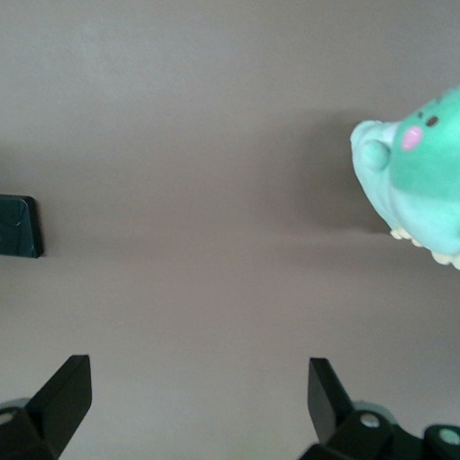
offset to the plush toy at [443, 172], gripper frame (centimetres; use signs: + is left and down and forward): (-16, -9, 9)
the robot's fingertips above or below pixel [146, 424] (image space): above
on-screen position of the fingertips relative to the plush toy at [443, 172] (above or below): below
